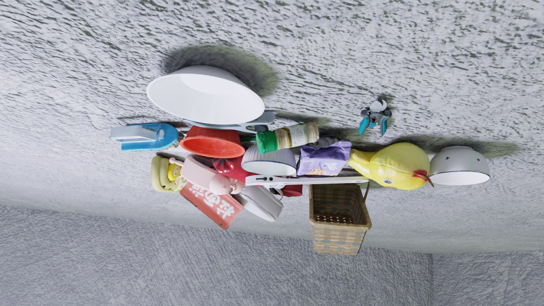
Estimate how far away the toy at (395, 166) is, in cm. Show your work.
Edge pixels: (350, 166), (427, 155)
Real size parallel to the image plane ≈ 16.0 cm
Size in pixels = √((427 − 350)² + (166 − 155)²) = 78 px
Focal length ≈ 390 px
Depth = focal length × real size ÷ size in pixels = 390 × 16.0 ÷ 78 = 80.0 cm
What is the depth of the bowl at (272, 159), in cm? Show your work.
Edge pixels: (242, 157), (296, 164)
Real size parallel to the image plane ≈ 11.6 cm
Size in pixels = √((296 − 242)² + (164 − 157)²) = 54 px
Depth = focal length × real size ÷ size in pixels = 390 × 11.6 ÷ 54 = 83.8 cm
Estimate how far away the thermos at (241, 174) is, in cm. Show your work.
Edge pixels: (212, 162), (289, 152)
Real size parallel to the image plane ≈ 18.7 cm
Size in pixels = √((289 − 212)² + (162 − 152)²) = 78 px
Depth = focal length × real size ÷ size in pixels = 390 × 18.7 ÷ 78 = 93.5 cm
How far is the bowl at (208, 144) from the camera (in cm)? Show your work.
Edge pixels: (179, 142), (245, 149)
Real size parallel to the image plane ≈ 13.2 cm
Size in pixels = √((245 − 179)² + (149 − 142)²) = 66 px
Depth = focal length × real size ÷ size in pixels = 390 × 13.2 ÷ 66 = 78.0 cm
